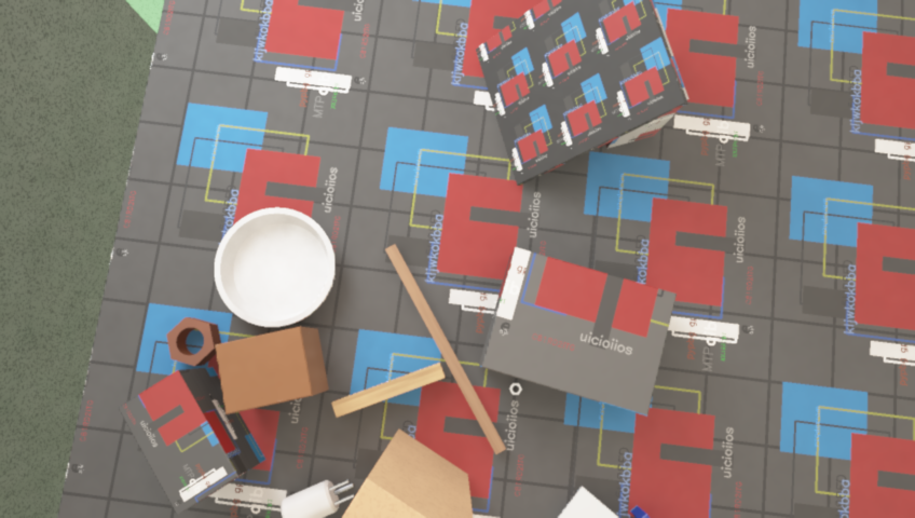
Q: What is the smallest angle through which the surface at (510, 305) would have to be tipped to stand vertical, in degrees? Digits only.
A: 90
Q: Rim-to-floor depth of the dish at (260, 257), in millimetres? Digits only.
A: 19
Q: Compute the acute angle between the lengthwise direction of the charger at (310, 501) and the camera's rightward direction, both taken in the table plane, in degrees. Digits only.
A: 23
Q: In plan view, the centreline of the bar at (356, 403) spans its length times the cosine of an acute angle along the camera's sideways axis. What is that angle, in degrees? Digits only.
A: 20
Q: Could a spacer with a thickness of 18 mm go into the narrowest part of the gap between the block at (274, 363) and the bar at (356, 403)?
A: No.
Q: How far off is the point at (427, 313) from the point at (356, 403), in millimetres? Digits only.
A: 100
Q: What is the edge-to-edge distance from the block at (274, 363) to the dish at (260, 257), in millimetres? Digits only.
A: 7
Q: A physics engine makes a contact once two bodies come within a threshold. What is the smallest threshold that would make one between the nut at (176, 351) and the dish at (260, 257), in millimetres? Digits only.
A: 23
